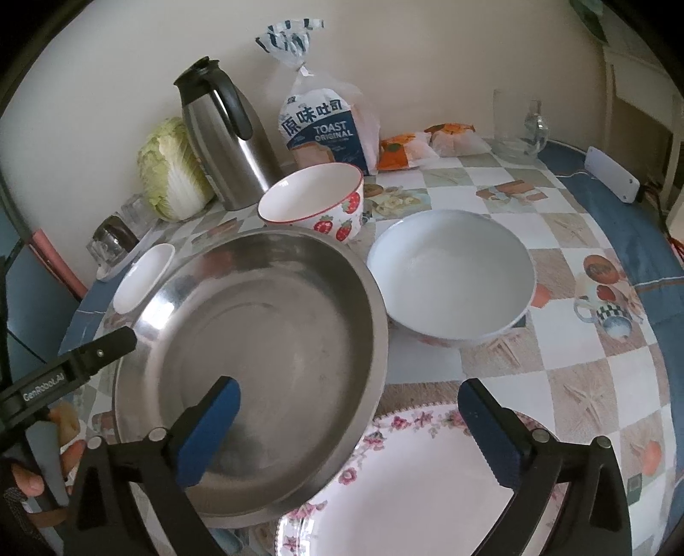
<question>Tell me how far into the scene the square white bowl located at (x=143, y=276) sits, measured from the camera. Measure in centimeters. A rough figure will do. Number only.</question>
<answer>29</answer>
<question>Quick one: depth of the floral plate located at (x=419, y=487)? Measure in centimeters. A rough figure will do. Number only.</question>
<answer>13</answer>
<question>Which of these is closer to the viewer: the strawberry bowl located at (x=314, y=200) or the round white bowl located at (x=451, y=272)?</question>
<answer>round white bowl</answer>
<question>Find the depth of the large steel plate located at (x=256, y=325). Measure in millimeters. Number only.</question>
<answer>200</answer>
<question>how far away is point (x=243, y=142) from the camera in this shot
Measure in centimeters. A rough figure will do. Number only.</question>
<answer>33</answer>
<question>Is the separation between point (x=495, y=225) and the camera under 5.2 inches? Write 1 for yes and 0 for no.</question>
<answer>0</answer>
